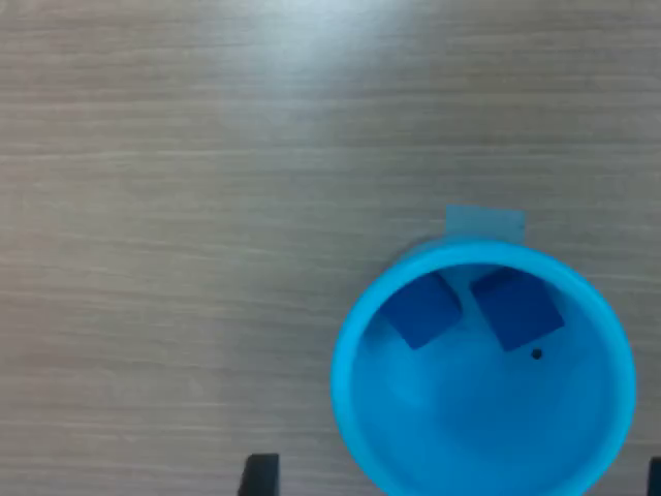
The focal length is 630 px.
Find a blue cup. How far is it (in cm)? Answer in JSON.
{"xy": [460, 415], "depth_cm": 28.1}
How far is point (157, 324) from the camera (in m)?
0.301
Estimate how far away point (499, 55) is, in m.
0.260
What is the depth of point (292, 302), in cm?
29.1
